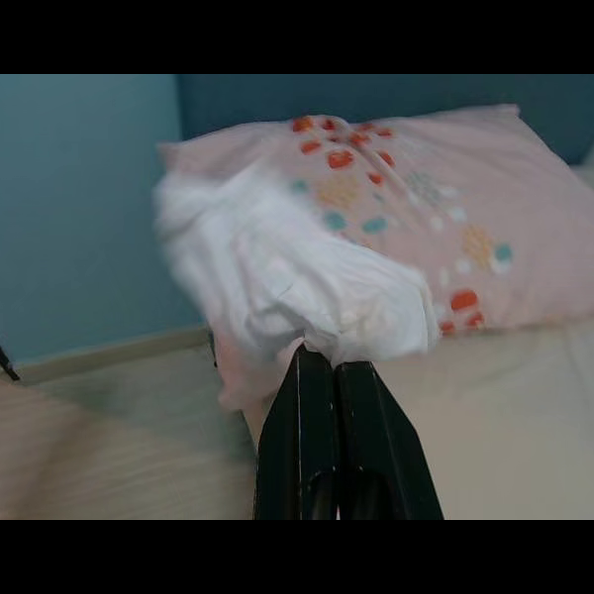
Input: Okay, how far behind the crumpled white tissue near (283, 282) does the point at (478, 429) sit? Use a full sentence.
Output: Relative to the crumpled white tissue near (283, 282), the point at (478, 429) is further back by 34.7 centimetres.
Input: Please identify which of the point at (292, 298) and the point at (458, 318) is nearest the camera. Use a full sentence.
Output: Of the point at (292, 298) and the point at (458, 318), the camera is closer to the point at (292, 298).
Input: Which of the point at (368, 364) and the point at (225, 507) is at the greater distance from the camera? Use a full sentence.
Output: In this photo, of the point at (368, 364) and the point at (225, 507), the more distant one is the point at (225, 507).
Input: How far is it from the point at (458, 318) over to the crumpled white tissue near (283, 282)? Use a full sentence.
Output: The point at (458, 318) and the crumpled white tissue near (283, 282) are 44.1 centimetres apart.
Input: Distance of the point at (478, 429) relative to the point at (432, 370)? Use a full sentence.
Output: The distance separating the point at (432, 370) and the point at (478, 429) is roughly 8.7 centimetres.
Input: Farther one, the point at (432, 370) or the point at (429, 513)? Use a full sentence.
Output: Comparing the point at (429, 513) and the point at (432, 370), the more distant object is the point at (432, 370).
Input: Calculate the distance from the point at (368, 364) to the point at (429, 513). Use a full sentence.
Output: The distance from the point at (368, 364) to the point at (429, 513) is 3.3 centimetres.
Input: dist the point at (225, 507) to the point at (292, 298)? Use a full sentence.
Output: As the crow flies, the point at (225, 507) to the point at (292, 298) is 86.3 centimetres.
